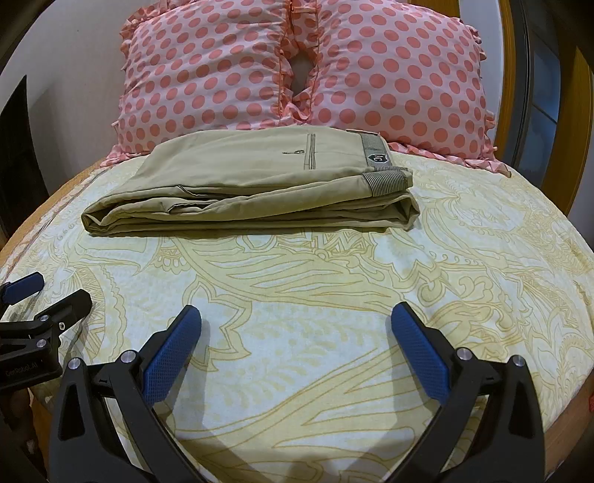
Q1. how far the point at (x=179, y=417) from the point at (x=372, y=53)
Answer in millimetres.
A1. 496 millimetres

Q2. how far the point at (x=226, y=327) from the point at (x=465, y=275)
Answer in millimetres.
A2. 160 millimetres

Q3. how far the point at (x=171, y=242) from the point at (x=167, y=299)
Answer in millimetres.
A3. 57 millimetres

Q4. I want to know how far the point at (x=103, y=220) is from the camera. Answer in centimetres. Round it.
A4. 16 centimetres

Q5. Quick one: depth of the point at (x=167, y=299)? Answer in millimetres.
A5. 122 millimetres

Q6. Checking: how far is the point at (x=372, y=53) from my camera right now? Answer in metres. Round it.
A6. 0.28 metres

